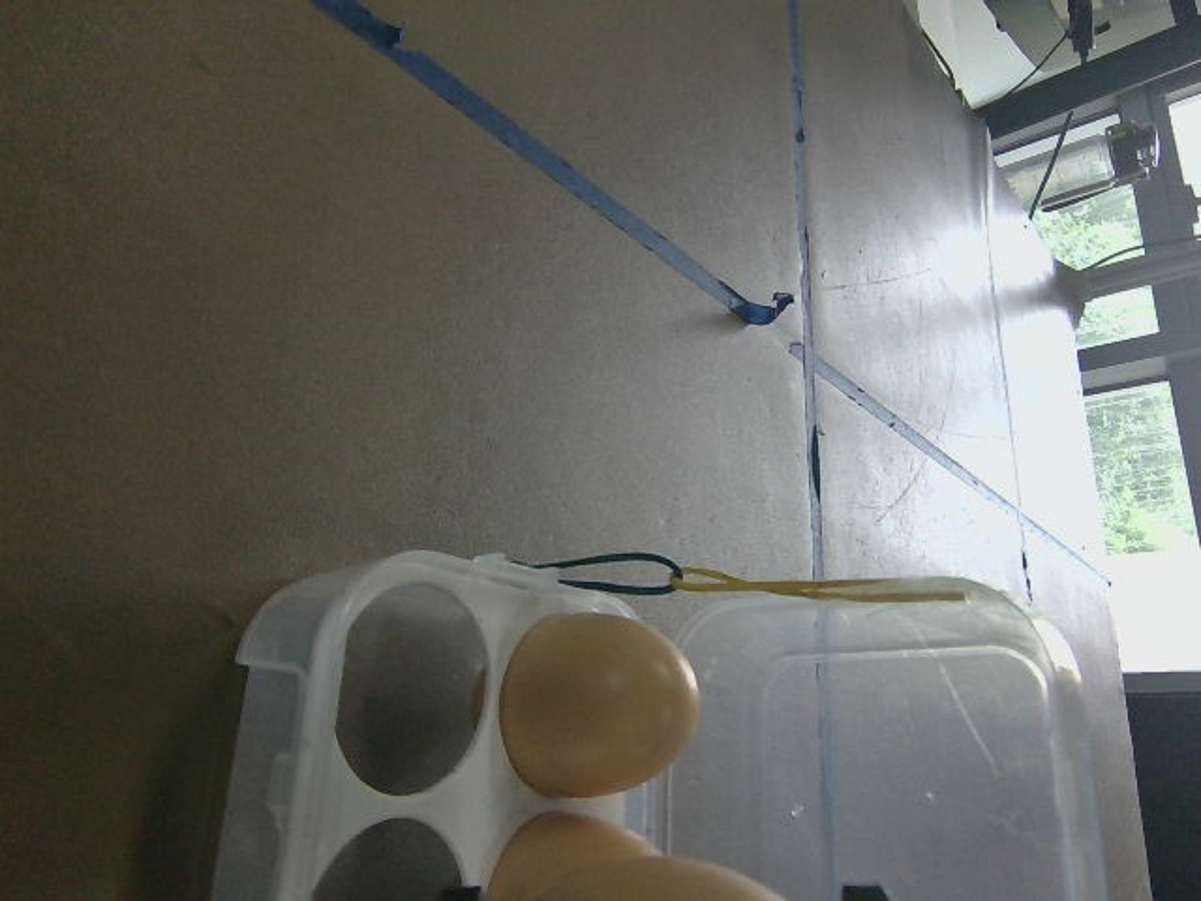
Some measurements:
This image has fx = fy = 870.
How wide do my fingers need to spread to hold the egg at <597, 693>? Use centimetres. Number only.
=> 4.6
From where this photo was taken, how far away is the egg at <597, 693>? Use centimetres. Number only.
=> 19.6
